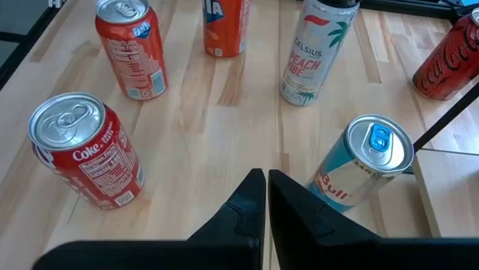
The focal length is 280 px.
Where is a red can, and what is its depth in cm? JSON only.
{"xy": [126, 20], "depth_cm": 28.2}
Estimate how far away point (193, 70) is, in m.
0.415
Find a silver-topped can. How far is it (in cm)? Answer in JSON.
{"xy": [371, 154], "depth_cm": 20.3}
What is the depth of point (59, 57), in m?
0.408
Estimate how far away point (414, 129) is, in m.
0.392
